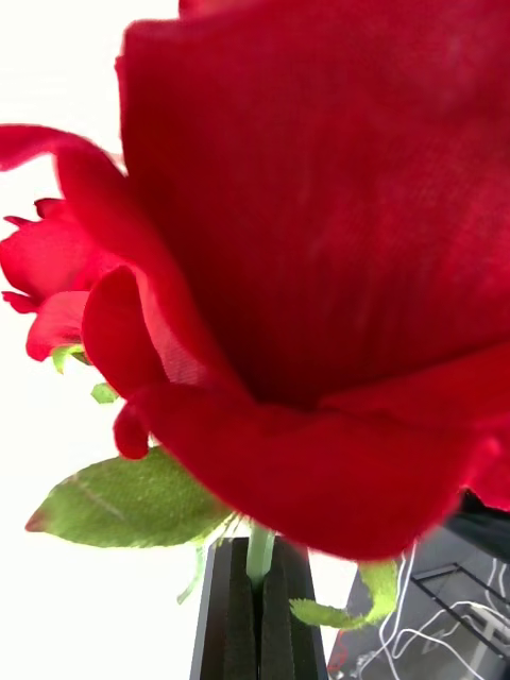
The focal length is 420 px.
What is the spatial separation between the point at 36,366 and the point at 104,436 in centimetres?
6.1

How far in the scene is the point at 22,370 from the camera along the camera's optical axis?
215 millimetres

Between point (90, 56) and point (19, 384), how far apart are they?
0.546 feet

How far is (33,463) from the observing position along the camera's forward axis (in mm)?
233

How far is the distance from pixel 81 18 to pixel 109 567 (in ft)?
1.041

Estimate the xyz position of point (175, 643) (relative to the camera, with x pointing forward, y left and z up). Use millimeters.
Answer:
(305, 54, -223)

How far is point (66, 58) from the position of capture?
0.638ft

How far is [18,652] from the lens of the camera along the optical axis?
25.5 cm

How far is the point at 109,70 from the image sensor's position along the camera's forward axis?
8.08 inches

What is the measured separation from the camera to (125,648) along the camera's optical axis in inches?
11.48

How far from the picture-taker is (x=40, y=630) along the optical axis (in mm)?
262

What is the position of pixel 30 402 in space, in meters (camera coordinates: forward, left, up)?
(0.222, 0.117, -0.033)

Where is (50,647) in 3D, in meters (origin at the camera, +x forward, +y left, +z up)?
(0.267, 0.129, -0.198)

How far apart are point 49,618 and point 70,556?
0.043 meters

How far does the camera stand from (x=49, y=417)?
0.230m

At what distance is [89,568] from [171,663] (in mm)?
94

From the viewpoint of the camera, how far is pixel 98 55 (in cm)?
20.1
